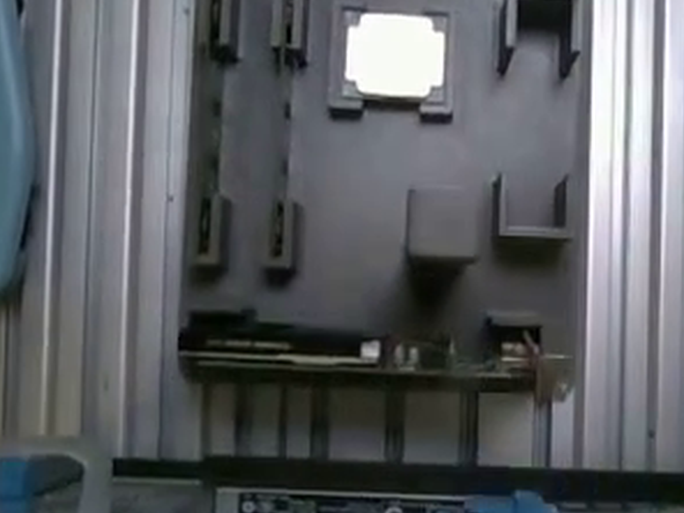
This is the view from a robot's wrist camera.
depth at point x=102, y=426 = 0.482 metres
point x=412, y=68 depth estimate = 0.476 metres
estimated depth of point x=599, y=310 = 0.470 metres
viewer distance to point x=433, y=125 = 0.484 metres
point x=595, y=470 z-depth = 0.450 metres
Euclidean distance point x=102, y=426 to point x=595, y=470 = 0.255 metres
